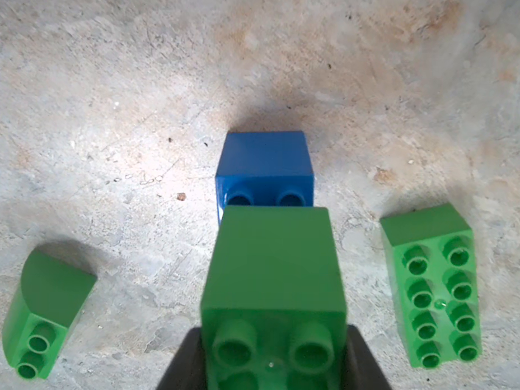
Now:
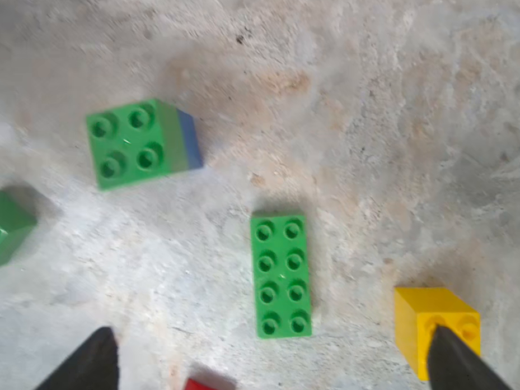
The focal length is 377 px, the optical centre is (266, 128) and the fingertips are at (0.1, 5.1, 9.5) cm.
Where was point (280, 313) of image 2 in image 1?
[441, 340]
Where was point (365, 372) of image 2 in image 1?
out of view
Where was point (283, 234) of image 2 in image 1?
[445, 261]
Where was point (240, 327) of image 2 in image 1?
[376, 338]
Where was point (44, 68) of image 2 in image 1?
[22, 78]
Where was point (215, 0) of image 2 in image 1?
out of view
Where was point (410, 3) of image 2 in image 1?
out of view
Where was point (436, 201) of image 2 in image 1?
out of view
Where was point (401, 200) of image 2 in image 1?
out of view
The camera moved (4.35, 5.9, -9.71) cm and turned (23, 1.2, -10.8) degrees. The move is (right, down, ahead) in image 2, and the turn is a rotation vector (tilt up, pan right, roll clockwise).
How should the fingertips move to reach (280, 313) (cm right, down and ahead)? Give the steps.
Match in image 1: (441, 340)
Lens distortion: small
Corrected for the turn = (441, 340) rotated by (-23, -1.2, 10.8) degrees = (428, 662)
Parallax in y = 662 - 313 = 349 px
Pixels from centre = 662 - 128 = 534 px
Depth = (focal length * move down - pixels from centre * move ahead) / parallax = (377 * 5.9 - 534 * (-9.71)) / 349 = (2224.3 - (-5185.14)) / 349 = 7409.44 / 349 = 21.2 cm
Right of the camera ≈ 0.8 cm
Down from the camera ≈ 9.7 cm
From the fingertips = (right, down, depth) - fingertips = (0.8, 9.7, 21.2) - (0.1, 5.1, 9.5) = (0.7, 4.6, 11.7) cm
Between the fingers? no
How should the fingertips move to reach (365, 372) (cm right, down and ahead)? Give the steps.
Match in image 1: out of view, so can't triangulate
Depth by eye ≈ 23.2 cm
Right of the camera ≈ 6.1 cm
Down from the camera ≈ 13.9 cm
From the fingertips = (right, down, depth) - fingertips = (6.1, 13.9, 23.2) - (0.1, 5.1, 9.5) = (6.0, 8.8, 13.7) cm
Between the fingers? no
